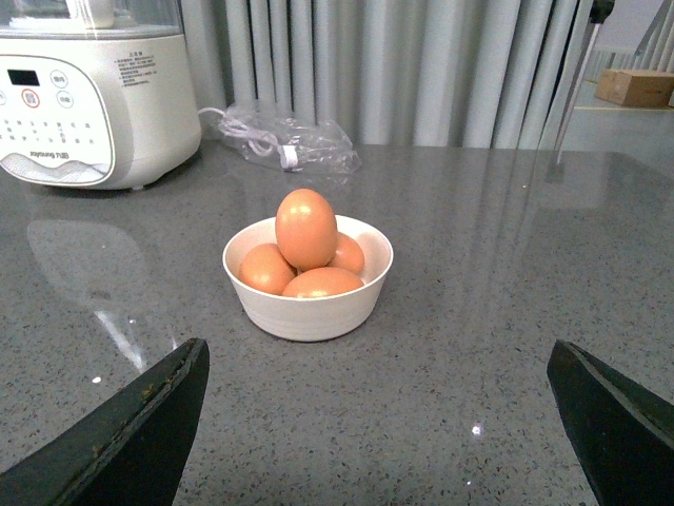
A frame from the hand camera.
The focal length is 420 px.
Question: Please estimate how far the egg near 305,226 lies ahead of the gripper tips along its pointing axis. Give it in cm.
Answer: Still 17.8 cm.

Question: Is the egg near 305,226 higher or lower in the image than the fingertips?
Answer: The egg near 305,226 is higher in the image.

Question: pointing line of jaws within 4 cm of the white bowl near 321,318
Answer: No

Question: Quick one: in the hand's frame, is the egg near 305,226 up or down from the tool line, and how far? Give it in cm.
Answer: The gripper's vertical error to the egg near 305,226, expressed in its own frame, is 5.3 cm down.

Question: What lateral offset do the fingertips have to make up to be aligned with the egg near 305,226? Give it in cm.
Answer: For the egg near 305,226: 3.0 cm left.

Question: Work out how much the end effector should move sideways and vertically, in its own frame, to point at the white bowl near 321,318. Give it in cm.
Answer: Move the gripper 1.8 cm left and 9.3 cm down.

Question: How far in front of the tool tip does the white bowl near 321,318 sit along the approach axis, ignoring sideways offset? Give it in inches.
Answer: Something like 5.1 in.

